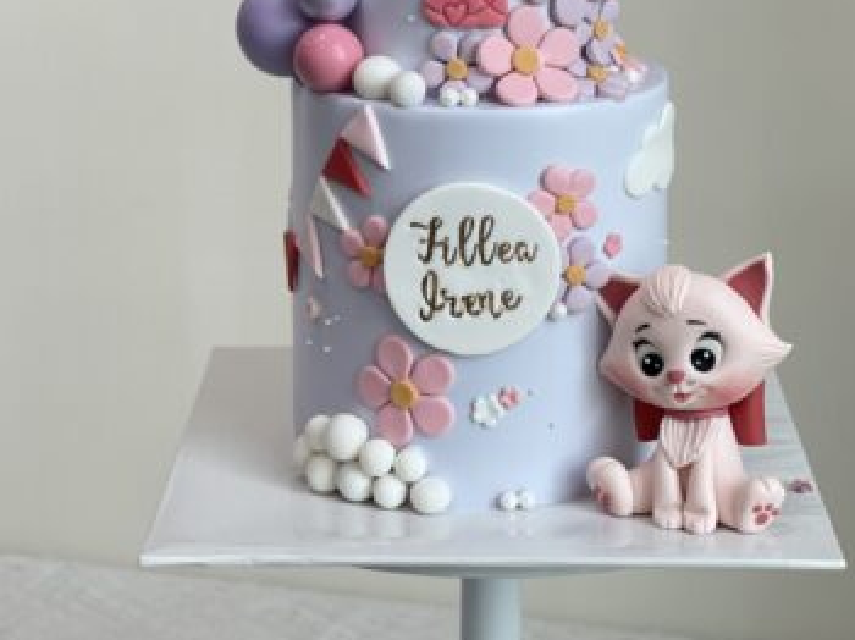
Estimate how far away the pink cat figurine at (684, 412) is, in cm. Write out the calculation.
Edge pixels: (691, 269), (691, 534)
Actual span ≈ 12.2 cm
Apparent span = 534 - 269 = 265 px
Focal length ≈ 2400 px
Distance from the camera = focal length * actual span / apparent span = 2400 * 12.2 / 265 = 110.5 cm
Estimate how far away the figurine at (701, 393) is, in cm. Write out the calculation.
Edge pixels: (689, 268), (689, 534)
Actual span ≈ 12.2 cm
Apparent span = 534 - 268 = 266 px
Distance from the camera = focal length * actual span / apparent span = 2400 * 12.2 / 266 = 110.1 cm
